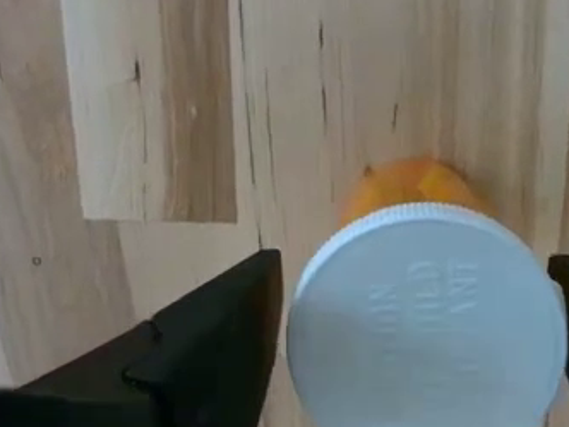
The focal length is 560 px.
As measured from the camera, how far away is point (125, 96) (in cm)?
15.5

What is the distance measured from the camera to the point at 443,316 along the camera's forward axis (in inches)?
3.38

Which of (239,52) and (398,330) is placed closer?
(398,330)

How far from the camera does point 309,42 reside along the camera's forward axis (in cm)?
14.1

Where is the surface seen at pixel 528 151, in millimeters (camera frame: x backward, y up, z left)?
(-137, 16, -64)

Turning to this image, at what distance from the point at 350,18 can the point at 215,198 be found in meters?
0.06

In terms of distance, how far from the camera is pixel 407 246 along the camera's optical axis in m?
0.08

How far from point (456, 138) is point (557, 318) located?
0.07 meters

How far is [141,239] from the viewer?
16.5 centimetres

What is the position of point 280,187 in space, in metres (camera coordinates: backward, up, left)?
(-0.153, 0.007, 0.001)

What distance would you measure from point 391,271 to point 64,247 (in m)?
0.12

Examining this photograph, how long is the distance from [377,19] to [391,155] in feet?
0.11

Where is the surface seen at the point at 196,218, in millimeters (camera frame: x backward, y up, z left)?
(-160, -1, 24)

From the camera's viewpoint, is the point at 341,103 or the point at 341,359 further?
the point at 341,103

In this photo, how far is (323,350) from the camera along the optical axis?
0.300 feet

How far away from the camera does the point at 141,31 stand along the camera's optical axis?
14.9cm

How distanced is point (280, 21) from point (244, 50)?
12 mm

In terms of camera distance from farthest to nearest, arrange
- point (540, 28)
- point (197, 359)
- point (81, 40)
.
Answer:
point (81, 40) > point (540, 28) > point (197, 359)

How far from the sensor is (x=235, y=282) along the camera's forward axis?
0.09 meters

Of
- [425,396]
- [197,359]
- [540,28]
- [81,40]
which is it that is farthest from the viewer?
[81,40]

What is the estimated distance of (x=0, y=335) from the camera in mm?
182

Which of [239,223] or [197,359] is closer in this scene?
[197,359]

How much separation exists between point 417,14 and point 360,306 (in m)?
0.08
